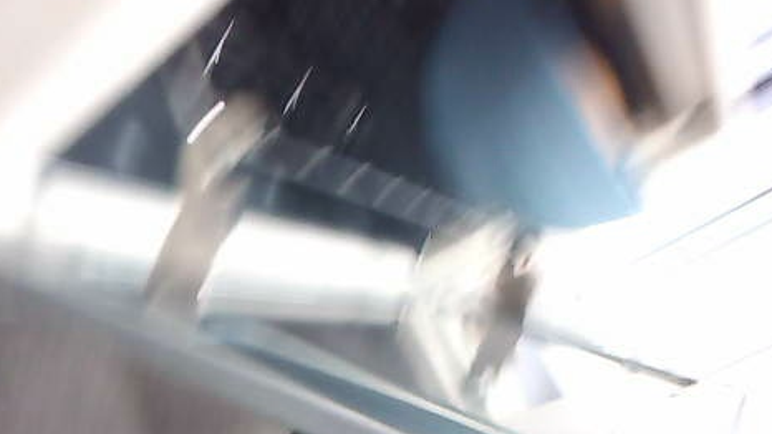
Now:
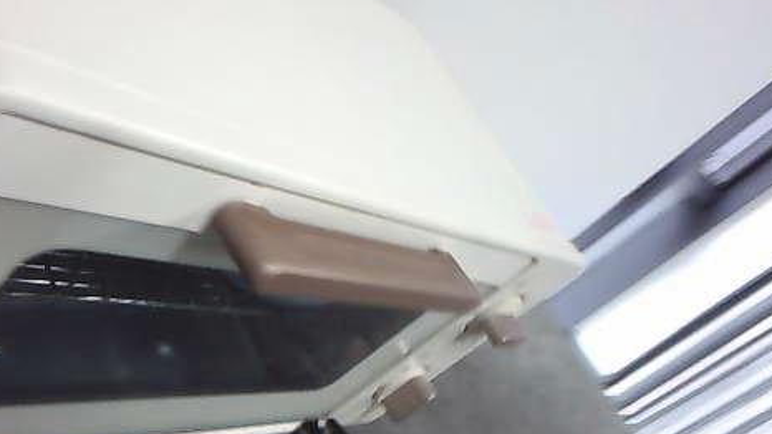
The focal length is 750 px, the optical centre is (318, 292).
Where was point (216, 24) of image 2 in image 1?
out of view
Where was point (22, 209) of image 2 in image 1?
out of view
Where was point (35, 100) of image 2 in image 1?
out of view
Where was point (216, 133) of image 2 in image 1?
out of view
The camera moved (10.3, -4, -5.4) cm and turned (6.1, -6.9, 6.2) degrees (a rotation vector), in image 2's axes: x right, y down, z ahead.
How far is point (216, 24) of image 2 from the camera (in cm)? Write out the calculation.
Same point in image 1: out of view, so can't triangulate
Depth by eye ≈ 26.5 cm
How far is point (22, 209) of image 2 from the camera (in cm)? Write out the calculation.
Same point in image 1: out of view, so can't triangulate
Depth by eye ≈ 18.9 cm
